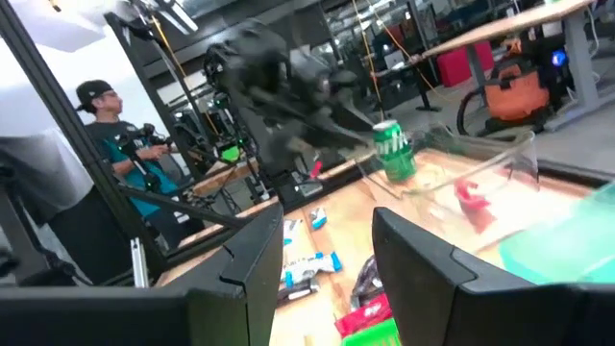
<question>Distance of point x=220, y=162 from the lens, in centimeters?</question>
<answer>About 207.6 centimeters</answer>
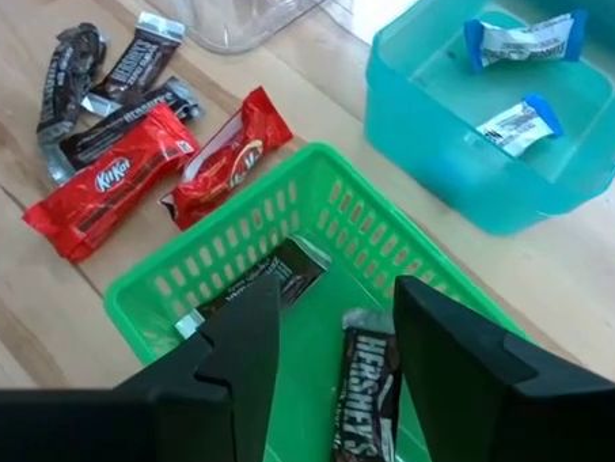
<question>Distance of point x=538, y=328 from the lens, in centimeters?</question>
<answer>About 23.1 centimeters</answer>
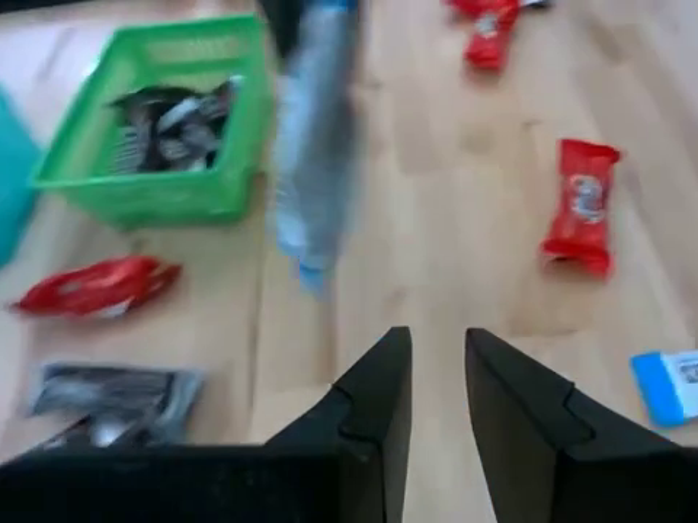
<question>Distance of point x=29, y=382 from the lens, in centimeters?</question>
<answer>About 27.1 centimeters</answer>
